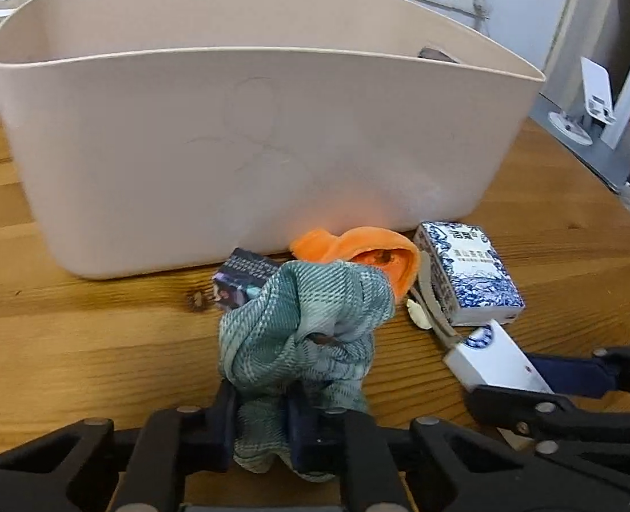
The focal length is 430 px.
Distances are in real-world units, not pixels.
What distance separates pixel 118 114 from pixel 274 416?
0.373 feet

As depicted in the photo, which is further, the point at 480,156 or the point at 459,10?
the point at 459,10

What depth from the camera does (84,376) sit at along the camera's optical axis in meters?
0.162

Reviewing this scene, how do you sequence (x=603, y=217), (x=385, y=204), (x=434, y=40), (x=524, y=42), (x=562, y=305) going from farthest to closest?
1. (x=524, y=42)
2. (x=603, y=217)
3. (x=434, y=40)
4. (x=562, y=305)
5. (x=385, y=204)

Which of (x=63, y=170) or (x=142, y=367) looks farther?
(x=142, y=367)

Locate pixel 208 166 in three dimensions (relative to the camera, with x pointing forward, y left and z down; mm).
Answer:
(162, 41, -36)

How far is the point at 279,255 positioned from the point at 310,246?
25 mm

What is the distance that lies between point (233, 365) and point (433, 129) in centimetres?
14.2

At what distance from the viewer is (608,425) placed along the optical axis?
0.109 metres

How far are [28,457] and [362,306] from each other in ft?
0.345

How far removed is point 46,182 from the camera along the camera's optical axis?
0.143 metres

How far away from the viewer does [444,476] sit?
7.2 centimetres

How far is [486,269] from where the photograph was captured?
0.751ft

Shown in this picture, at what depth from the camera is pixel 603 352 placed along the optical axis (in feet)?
0.531

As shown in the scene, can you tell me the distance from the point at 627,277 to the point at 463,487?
35.7cm

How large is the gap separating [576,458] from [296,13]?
356 millimetres

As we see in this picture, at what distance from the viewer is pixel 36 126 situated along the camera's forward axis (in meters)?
0.123

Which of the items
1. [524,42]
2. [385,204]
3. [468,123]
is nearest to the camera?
[468,123]

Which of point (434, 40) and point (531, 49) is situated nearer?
point (434, 40)

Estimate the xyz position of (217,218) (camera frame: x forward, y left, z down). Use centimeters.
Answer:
(18.5, 4.3, -1.7)

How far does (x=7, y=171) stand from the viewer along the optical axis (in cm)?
25.2

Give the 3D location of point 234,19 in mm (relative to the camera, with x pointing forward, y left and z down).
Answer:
(303, 59, -193)

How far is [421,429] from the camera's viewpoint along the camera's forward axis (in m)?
0.092
